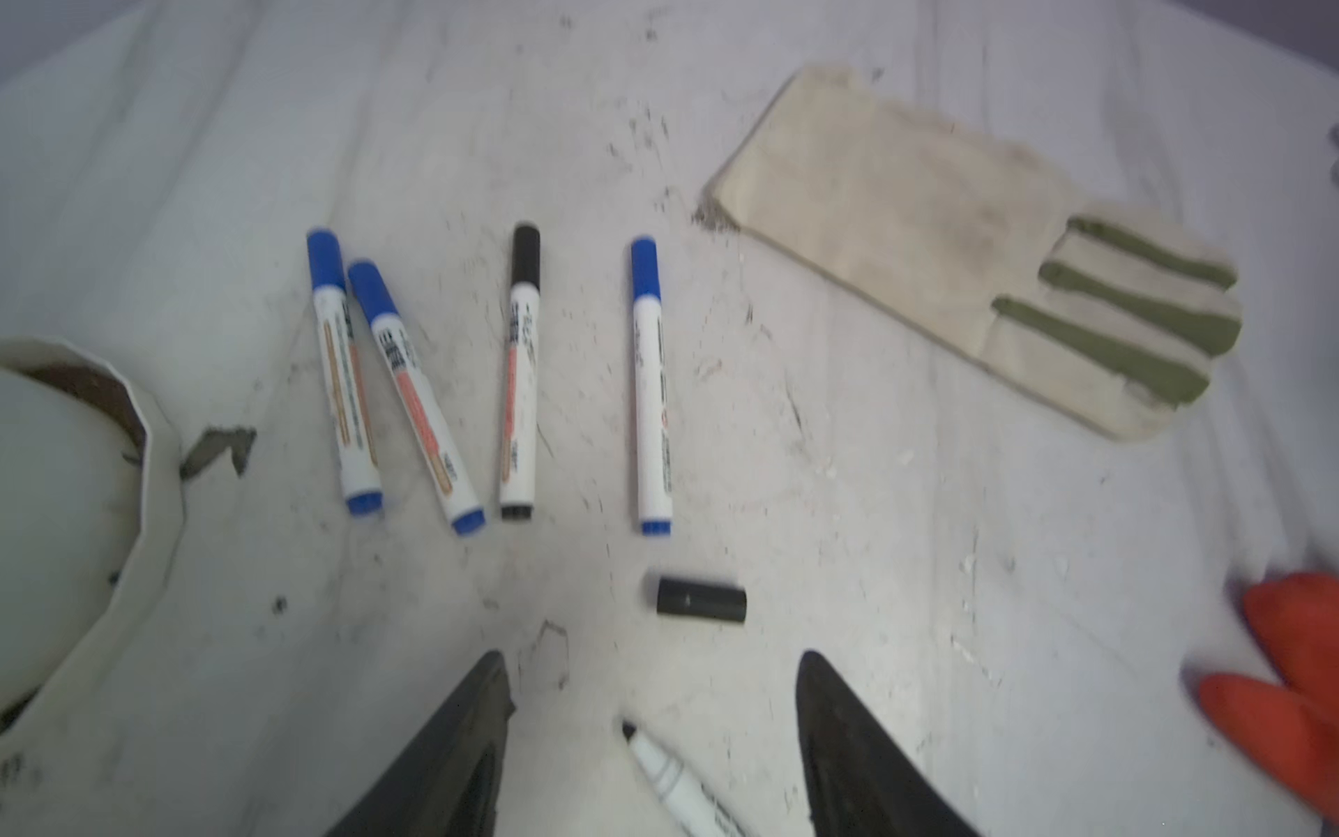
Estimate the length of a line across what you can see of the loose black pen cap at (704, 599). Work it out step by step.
True size ≈ 3.4 cm
Opposite edges: (657, 594), (746, 604)
Apparent size = √((746 − 657)² + (604 − 594)²) = 90 px
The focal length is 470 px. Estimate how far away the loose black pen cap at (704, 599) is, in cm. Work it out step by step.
Depth = focal length × true size / apparent size = 470 × 3.4 / 90 = 17.8 cm
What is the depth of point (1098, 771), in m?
0.17
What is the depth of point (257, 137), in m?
0.27
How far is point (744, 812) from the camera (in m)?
0.17
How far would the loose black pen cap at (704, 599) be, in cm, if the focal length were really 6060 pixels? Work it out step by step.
Depth = focal length × true size / apparent size = 6060 × 3.4 / 90 = 228.9 cm
